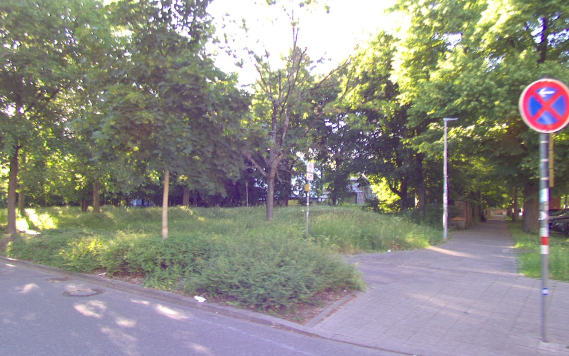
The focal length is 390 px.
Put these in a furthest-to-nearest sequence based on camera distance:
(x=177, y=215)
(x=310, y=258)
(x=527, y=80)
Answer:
(x=177, y=215) → (x=310, y=258) → (x=527, y=80)

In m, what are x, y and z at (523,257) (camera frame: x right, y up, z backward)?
(6.29, -2.06, -10.83)

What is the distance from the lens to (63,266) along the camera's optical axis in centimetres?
865

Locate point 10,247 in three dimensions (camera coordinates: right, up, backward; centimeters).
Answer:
(-878, -214, -1177)

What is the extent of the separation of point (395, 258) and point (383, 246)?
4.68 feet

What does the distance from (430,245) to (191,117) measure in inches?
349

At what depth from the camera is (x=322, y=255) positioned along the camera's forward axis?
6786mm

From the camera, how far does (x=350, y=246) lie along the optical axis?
1192 centimetres

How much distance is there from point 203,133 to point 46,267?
17.0 feet

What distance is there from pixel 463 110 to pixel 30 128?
1641 centimetres

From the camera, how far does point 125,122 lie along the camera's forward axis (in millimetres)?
7552

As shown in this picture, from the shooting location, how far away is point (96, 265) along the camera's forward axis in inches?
333

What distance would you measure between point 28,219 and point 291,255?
26379mm

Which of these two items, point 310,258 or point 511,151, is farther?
point 511,151

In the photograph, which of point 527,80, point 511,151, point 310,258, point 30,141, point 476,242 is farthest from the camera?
point 511,151

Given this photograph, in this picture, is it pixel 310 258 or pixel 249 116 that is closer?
pixel 310 258

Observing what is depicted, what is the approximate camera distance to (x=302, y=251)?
22.3 ft

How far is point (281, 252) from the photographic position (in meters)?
6.73

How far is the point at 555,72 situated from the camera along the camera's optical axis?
4704 mm

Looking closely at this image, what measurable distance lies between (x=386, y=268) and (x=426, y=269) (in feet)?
2.88

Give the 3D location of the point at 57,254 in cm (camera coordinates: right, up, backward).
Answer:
(-584, -190, -958)

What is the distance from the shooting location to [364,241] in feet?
40.4

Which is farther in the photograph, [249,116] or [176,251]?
[249,116]
